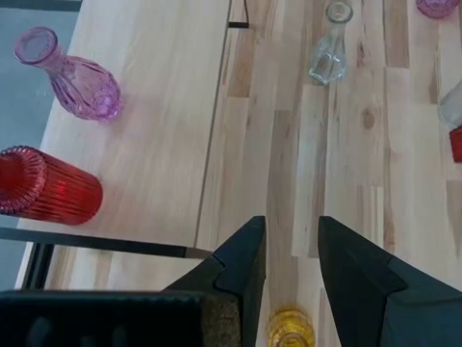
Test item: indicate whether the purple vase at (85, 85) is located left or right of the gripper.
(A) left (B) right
(A) left
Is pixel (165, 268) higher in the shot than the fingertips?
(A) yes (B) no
(B) no
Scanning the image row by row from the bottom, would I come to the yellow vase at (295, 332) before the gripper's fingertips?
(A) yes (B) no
(A) yes
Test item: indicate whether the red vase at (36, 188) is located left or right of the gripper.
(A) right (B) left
(B) left
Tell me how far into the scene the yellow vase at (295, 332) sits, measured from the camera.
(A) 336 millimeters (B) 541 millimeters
(A) 336 millimeters
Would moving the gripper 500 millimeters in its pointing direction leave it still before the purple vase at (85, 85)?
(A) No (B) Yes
(A) No
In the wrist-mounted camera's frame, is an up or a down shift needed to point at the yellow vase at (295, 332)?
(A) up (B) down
(B) down
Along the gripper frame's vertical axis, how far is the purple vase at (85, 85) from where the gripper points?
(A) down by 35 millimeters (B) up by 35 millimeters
(B) up by 35 millimeters
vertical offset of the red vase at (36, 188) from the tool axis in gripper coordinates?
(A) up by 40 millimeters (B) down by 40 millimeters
(B) down by 40 millimeters
